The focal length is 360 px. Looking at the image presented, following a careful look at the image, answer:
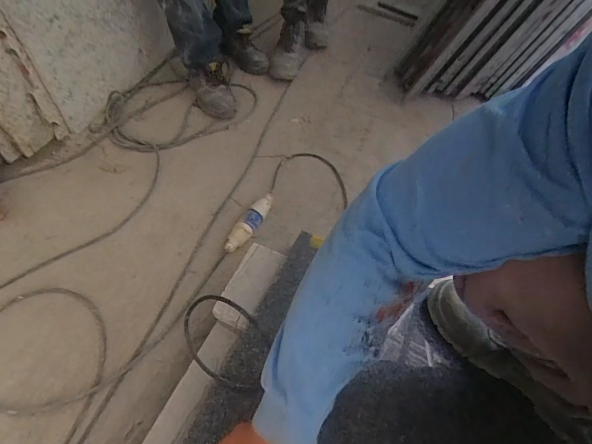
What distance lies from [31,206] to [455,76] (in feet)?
4.70

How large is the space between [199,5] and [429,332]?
3.669 feet

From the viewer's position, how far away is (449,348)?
2.066 feet

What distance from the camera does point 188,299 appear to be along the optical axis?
0.79 metres

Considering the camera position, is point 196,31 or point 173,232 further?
point 196,31

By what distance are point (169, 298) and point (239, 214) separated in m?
0.30

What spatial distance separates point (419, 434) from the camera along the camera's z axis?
0.55 meters

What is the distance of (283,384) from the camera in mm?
338

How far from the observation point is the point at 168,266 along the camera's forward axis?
83.1 centimetres

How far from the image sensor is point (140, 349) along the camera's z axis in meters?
0.71

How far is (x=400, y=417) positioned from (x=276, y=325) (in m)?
0.23

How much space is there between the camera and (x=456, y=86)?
1410mm

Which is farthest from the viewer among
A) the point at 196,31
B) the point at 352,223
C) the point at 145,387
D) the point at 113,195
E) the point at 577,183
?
the point at 196,31

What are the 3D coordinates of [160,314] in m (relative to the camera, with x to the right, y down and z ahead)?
(-0.303, 0.205, 0.770)

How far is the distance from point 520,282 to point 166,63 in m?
1.40

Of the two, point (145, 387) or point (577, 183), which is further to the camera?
point (145, 387)

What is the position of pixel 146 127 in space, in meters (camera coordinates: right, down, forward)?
(-0.516, -0.324, 1.187)

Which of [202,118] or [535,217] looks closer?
[535,217]

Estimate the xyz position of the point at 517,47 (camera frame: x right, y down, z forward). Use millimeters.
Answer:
(736, -589, 1327)

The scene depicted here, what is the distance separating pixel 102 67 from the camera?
3.492 ft

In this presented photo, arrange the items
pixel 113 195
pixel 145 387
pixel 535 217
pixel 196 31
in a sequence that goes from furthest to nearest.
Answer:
1. pixel 196 31
2. pixel 113 195
3. pixel 145 387
4. pixel 535 217

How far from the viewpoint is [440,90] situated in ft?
4.62

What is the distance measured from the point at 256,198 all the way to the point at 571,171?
83.5 cm
